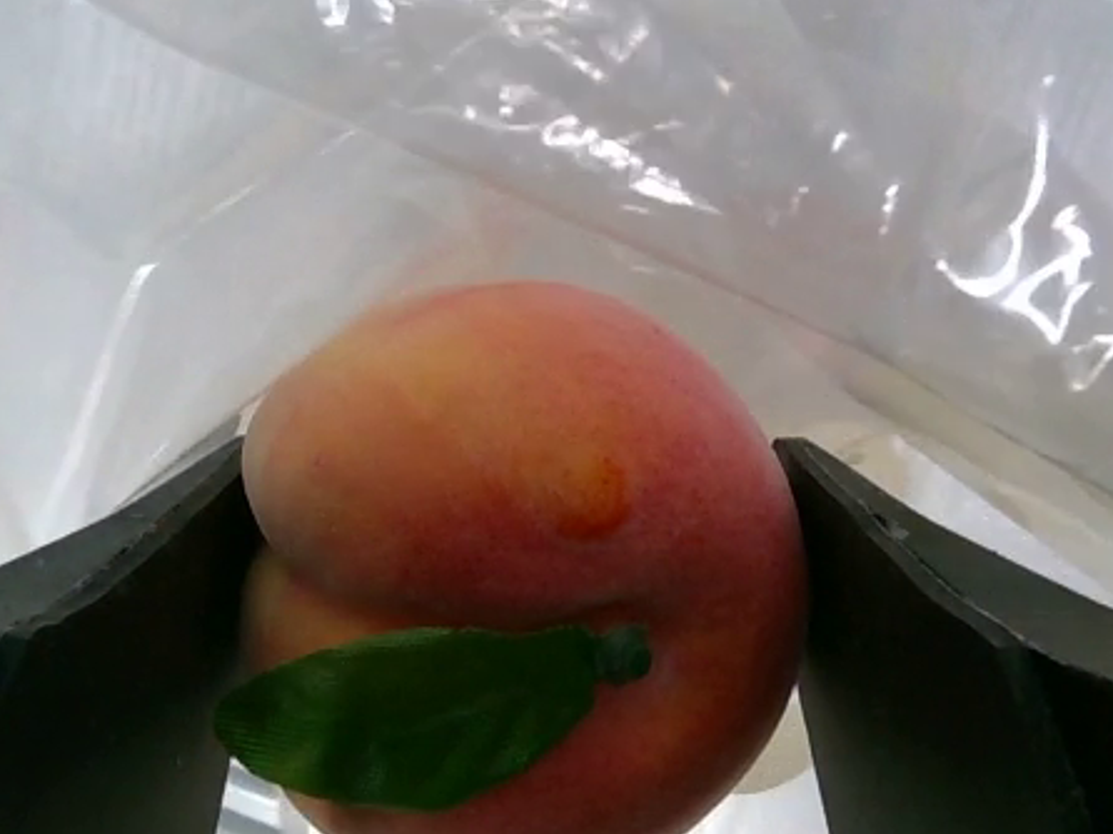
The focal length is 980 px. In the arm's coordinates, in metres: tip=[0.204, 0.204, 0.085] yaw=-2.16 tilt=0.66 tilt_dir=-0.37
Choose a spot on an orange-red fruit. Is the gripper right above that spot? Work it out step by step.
Orange-red fruit: at (507, 458)
Spot straight below the gripper: (524, 455)
Offset right in the image ≈ 0.007 m
Offset up in the image ≈ 0.019 m
Image right, in the arm's axes = (cos(yaw), sin(yaw)) = (cos(-2.16), sin(-2.16)) = (-0.556, -0.831)
Image up, in the arm's axes = (-sin(yaw), cos(yaw)) = (0.831, -0.556)
Move = offset right * image right + offset up * image up = 0.007 * (-0.556, -0.831) + 0.019 * (0.831, -0.556) = (0.012, -0.016) m
Goal = tip + move = (0.204, 0.204) + (0.012, -0.016) = (0.216, 0.188) m
Length of the move = sqrt(0.012^2 + (-0.016)^2) = 0.02000 m
Lined up (within 0.02 m)? 0.02000 >= 0.02, so no
